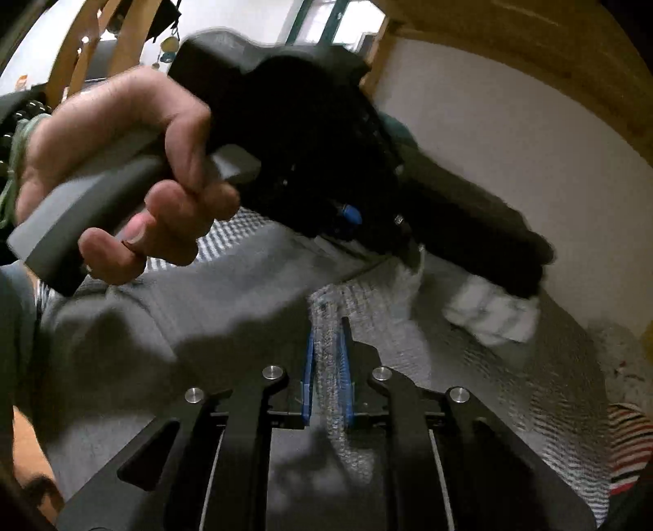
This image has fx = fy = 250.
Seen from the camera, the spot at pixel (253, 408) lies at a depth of 0.06 metres.
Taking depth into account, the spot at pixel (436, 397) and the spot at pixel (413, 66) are 1.40 metres apart.
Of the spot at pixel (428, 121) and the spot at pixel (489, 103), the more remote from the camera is the spot at pixel (428, 121).
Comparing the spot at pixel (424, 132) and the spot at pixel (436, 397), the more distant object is the spot at pixel (424, 132).
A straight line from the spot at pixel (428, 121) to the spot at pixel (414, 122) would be 0.07 metres long.
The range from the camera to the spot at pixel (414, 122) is 1.02 metres.
